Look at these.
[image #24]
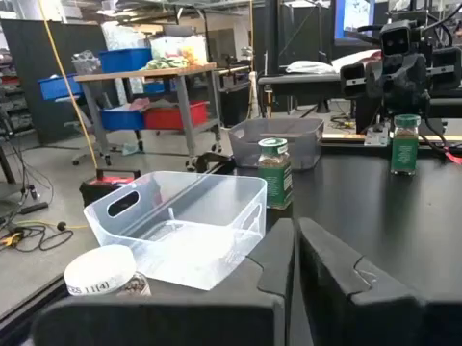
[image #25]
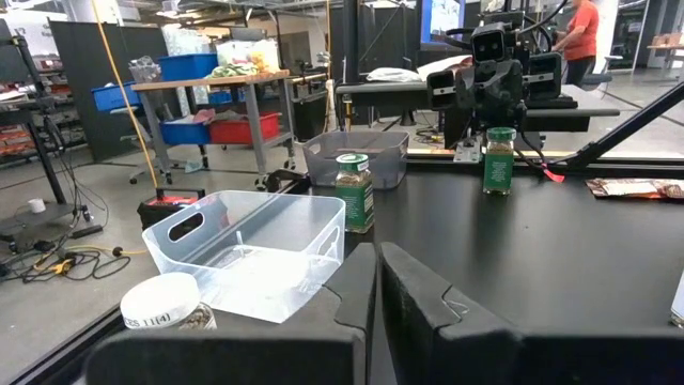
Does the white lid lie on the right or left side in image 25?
Left
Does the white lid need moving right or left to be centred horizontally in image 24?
Right
